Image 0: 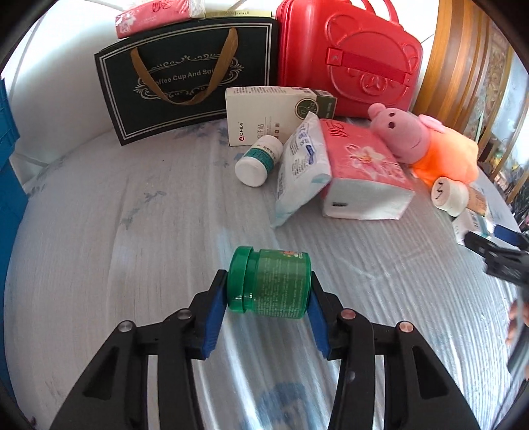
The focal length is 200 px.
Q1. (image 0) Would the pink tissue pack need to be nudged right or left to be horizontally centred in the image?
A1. left

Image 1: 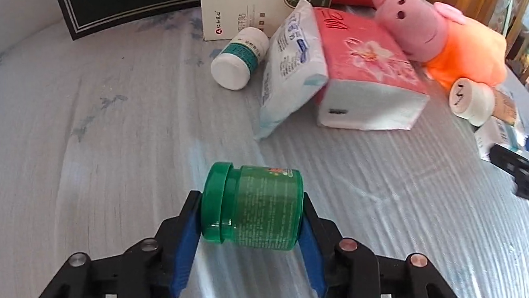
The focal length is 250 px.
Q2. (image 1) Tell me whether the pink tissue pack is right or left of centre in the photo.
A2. right

